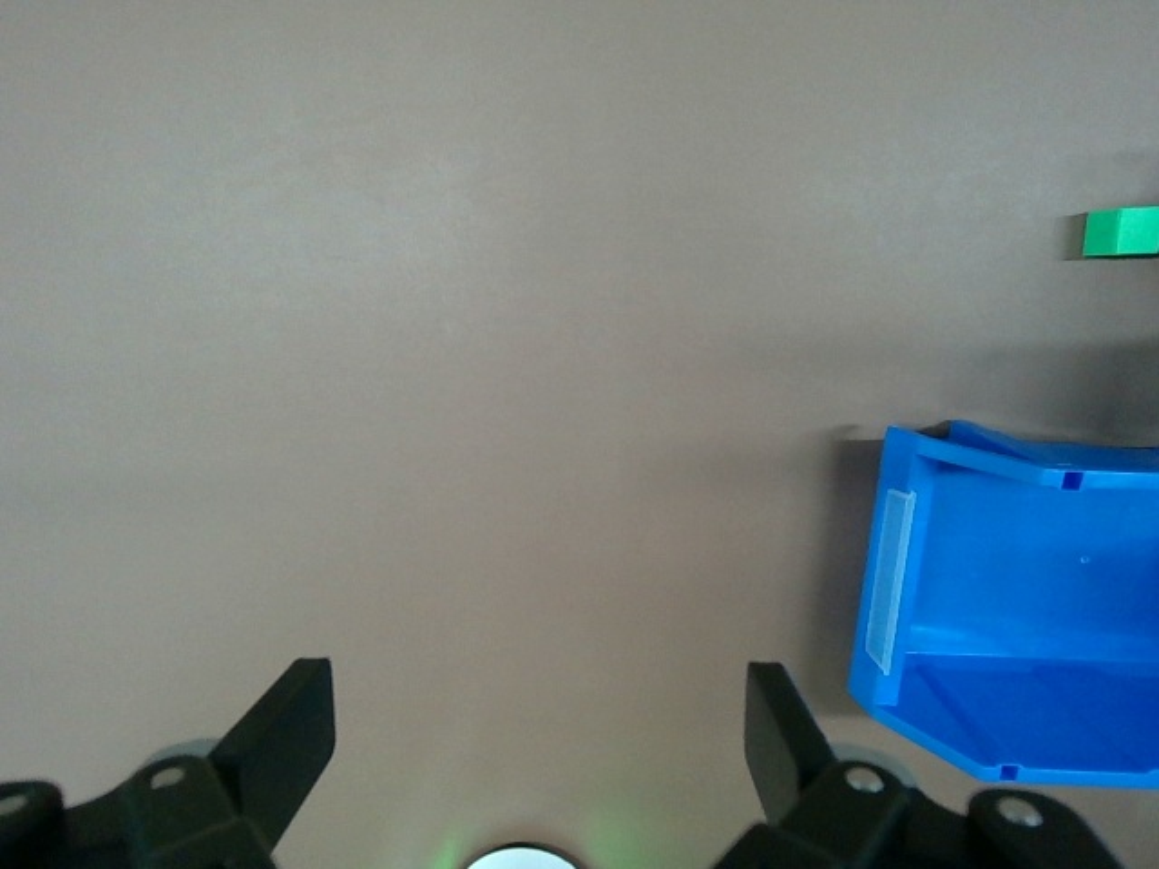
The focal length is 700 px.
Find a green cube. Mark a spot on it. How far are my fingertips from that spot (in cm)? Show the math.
Where the fingertips would meet: at (540, 707), depth ≈ 16.4 cm
Green cube: at (1120, 230), depth ≈ 52.1 cm
Forward = object depth - fingertip depth = 52.1 - 16.4 = 35.7 cm
Right of the fingertips ≈ 41.1 cm
Down from the fingertips ≈ -22.1 cm
Distance = sqrt(forward^2 + right^2 + down^2) = sqrt(35.7^2 + 41.1^2 + (-22.1)^2) = 58.8 cm
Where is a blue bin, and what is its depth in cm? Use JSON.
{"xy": [904, 596], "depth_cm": 55.0}
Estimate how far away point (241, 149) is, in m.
0.557
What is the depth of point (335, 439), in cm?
60.8
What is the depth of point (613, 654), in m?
0.645
